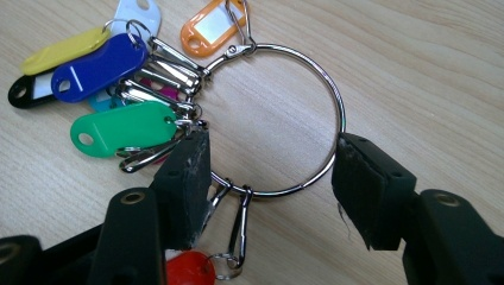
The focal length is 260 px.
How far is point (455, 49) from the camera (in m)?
0.169
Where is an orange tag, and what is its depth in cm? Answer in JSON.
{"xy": [208, 29], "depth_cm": 14.4}
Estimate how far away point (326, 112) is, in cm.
14.7
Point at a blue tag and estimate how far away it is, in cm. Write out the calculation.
Location: (82, 76)
Opposite edges: (53, 94), (144, 44)
Apparent size = sqrt((144 - 53)^2 + (94 - 44)^2) = 104 px
Actual size: about 4.7 cm
Depth = focal length * actual size / apparent size = 260 * 4.7 / 104 = 11.8 cm
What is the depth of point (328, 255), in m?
0.129
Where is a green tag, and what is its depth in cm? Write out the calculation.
Location: (137, 125)
Opposite edges: (73, 141), (175, 117)
Apparent size = sqrt((175 - 73)^2 + (141 - 117)^2) = 105 px
Actual size: about 4.8 cm
Depth = focal length * actual size / apparent size = 260 * 4.8 / 105 = 11.9 cm
